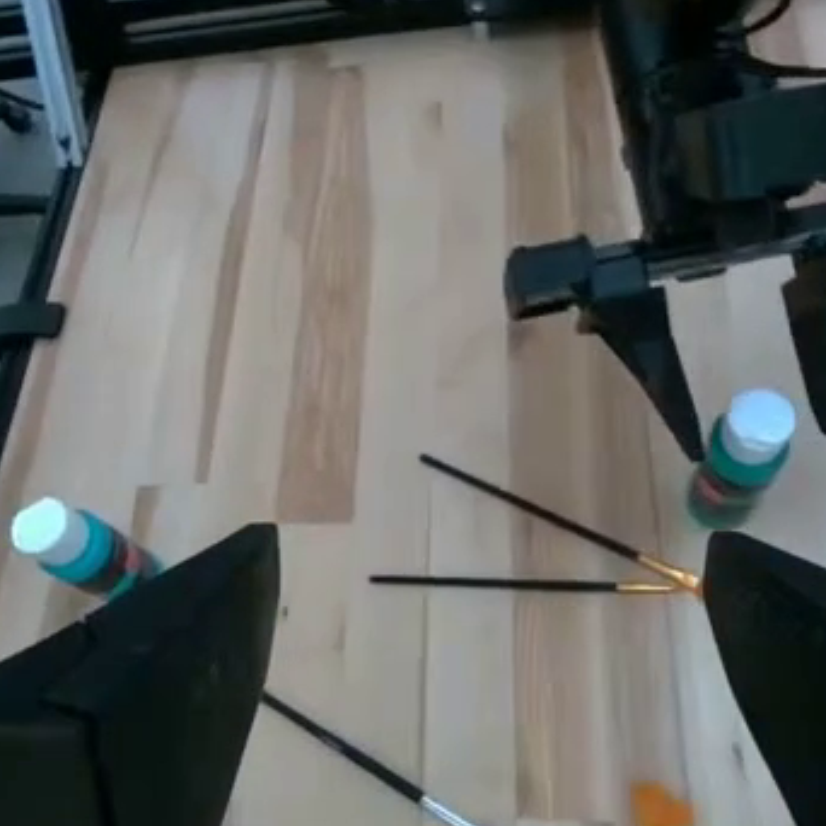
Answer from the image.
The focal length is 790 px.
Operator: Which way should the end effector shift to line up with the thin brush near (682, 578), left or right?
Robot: Right.
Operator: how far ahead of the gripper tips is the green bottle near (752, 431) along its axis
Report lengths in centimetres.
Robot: About 20.5cm.
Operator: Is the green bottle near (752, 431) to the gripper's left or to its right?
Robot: Right.
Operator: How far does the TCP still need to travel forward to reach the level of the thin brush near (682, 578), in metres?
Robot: About 0.249m.
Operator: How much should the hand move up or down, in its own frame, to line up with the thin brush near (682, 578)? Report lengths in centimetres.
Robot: 15.4cm down.
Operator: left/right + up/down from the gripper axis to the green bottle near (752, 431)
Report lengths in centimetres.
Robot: 12.4cm right; 5.8cm down.
